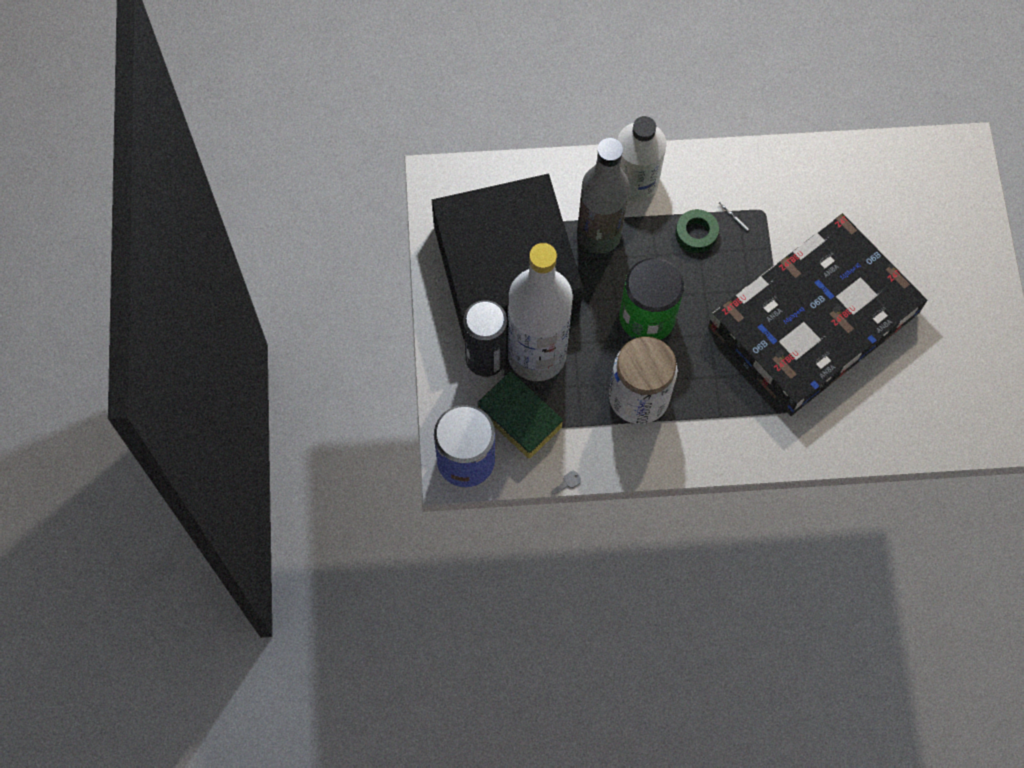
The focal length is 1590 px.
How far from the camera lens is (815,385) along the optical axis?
2.01 m

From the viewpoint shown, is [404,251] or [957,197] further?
[404,251]

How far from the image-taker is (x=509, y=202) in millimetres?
2057

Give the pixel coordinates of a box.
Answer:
(500,240)

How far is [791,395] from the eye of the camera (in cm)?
200.3

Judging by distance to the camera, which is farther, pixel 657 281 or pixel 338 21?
pixel 338 21

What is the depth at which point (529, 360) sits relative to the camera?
1992 mm

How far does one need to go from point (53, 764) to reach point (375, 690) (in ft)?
1.72

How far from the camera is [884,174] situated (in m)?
2.17

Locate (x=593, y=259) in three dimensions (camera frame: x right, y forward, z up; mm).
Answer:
(109, 2118, 166)

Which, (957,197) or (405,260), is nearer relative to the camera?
(957,197)

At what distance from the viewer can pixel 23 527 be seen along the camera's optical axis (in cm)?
267.8

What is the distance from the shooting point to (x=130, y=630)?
261.8 cm

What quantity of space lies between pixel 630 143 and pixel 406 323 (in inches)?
34.02

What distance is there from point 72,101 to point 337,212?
1.816 feet

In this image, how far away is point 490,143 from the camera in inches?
115.86

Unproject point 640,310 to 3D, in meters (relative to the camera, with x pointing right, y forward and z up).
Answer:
(0.161, 1.985, 0.092)

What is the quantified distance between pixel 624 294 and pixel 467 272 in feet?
0.66
